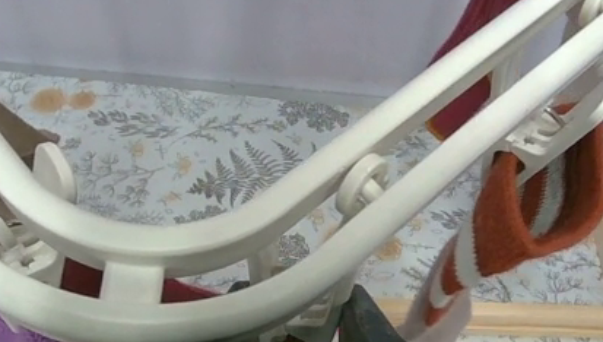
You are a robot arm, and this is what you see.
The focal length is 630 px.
1. how far away is the surface at column 190, row 110 from the camera in this shot
72.7 centimeters
2. Does the surface at column 95, row 250 appear deeper in the image than the surface at column 427, row 8?
No
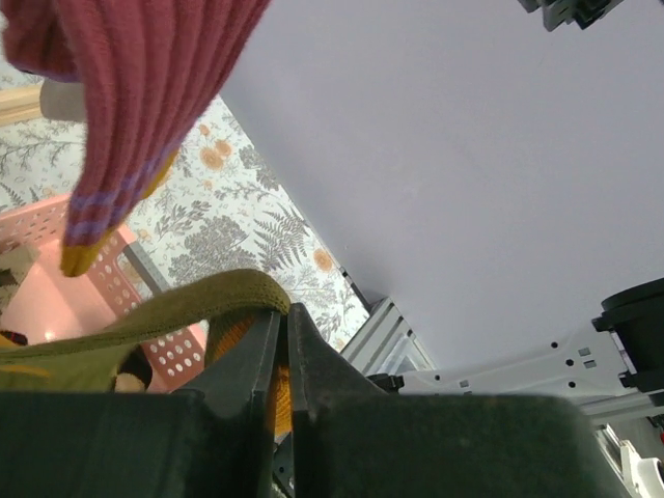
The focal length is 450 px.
3. how far away is the surface at column 580, row 210 from the camera in this shot
64.8 centimeters
4. Does the surface at column 36, row 194 appear deeper in the image than the surface at column 641, row 141?
No
